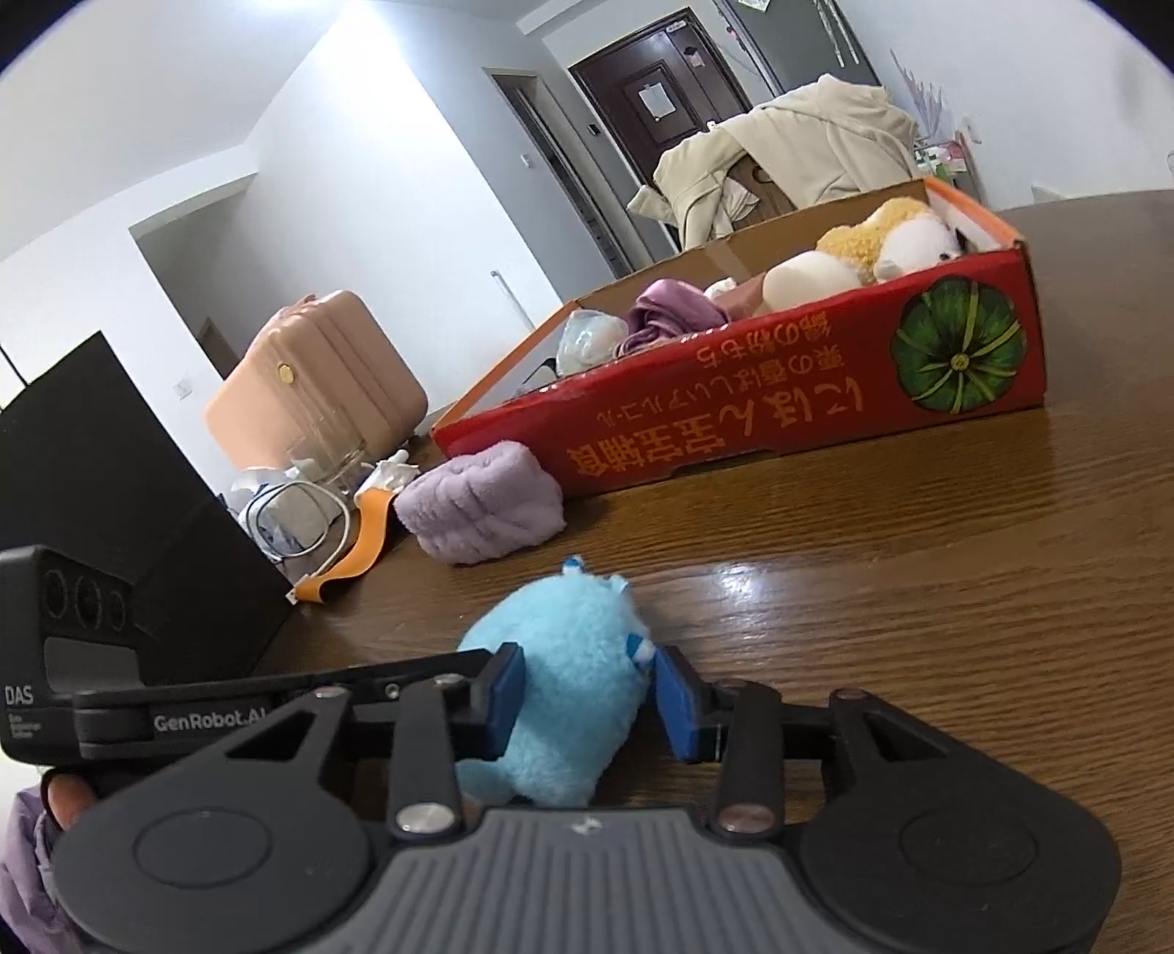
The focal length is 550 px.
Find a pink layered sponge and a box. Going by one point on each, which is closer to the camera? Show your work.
Pink layered sponge: pixel (486, 505), depth: about 28.1 cm
Box: pixel (841, 369), depth: about 19.6 cm
Comparison: 19.6 < 28.1
Closer: box
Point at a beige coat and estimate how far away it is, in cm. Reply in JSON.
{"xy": [829, 140], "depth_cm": 71.0}
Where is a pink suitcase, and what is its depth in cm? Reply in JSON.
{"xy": [320, 385], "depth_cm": 56.6}
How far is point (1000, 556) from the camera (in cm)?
13.7
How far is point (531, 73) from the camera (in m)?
2.905
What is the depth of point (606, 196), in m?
3.483
